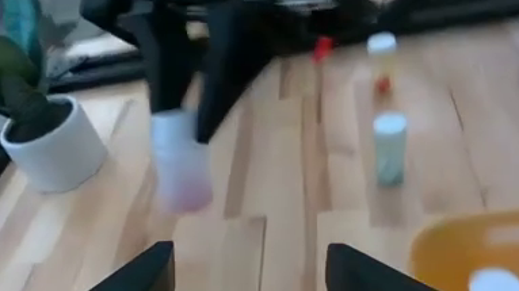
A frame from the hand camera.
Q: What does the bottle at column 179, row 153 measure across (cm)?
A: Just about 3.2 cm.
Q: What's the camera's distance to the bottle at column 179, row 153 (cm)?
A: I'd estimate 25.9 cm.
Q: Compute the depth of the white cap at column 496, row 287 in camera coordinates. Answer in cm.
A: Depth: 23.4 cm.
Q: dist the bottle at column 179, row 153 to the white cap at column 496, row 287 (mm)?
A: Around 189 mm, point to point.
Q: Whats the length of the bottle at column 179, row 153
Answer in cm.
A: 6.1 cm.
